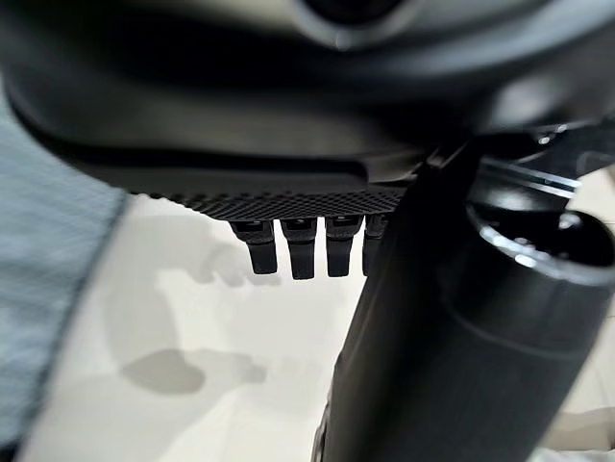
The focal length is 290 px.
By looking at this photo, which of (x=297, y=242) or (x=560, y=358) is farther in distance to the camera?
(x=297, y=242)

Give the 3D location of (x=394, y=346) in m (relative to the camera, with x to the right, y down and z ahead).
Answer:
(0.015, 0.021, 0.060)

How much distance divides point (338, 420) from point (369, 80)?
80 millimetres

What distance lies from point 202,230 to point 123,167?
0.614 feet

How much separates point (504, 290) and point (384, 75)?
39 mm

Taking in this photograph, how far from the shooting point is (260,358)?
0.249 m

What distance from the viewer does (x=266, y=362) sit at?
25.2cm

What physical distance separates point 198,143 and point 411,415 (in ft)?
0.225

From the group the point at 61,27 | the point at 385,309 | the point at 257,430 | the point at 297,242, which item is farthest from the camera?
the point at 257,430

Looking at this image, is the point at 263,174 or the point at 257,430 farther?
the point at 257,430

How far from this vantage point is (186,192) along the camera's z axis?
2.93 inches

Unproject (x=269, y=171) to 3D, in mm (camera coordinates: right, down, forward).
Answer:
(-11, -15, 64)

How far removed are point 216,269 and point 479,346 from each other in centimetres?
22.1

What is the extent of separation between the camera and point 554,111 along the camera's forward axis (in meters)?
0.050

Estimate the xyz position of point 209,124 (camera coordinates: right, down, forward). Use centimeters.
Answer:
(-2.0, -2.1, 5.3)

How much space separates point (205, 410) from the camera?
8.30 inches

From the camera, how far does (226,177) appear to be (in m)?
0.067

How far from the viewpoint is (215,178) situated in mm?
67

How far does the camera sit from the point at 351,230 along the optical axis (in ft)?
0.413

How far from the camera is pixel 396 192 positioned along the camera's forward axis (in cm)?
7.6

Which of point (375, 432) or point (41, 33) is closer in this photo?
point (41, 33)

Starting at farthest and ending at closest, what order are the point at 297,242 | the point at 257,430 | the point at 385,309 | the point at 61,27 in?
the point at 257,430, the point at 297,242, the point at 385,309, the point at 61,27

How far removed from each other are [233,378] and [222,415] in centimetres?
2.5
